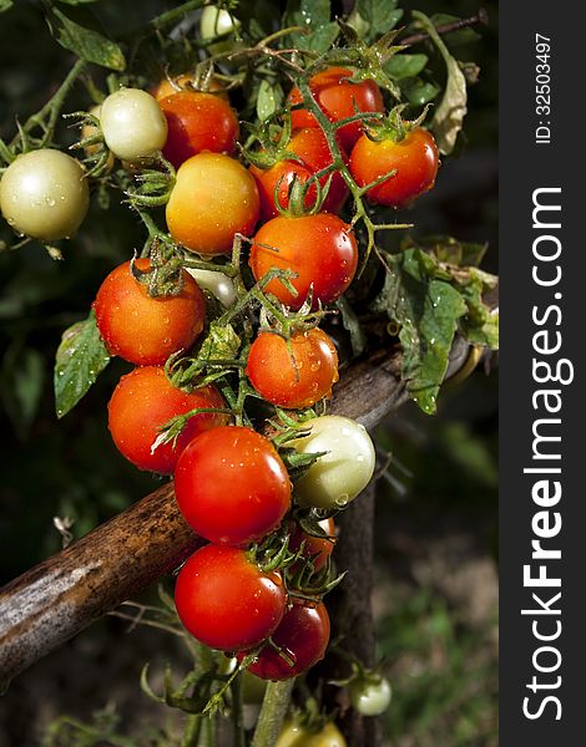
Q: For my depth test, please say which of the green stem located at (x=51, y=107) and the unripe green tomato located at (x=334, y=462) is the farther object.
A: the green stem
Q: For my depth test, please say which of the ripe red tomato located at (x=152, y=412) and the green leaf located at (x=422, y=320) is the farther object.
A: the green leaf
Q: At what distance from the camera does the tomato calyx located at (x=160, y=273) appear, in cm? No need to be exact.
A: 48 centimeters
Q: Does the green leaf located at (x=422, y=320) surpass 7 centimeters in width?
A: no
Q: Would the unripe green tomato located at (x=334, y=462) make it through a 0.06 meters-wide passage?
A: yes
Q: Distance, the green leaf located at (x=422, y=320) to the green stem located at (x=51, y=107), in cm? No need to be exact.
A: 15 centimeters
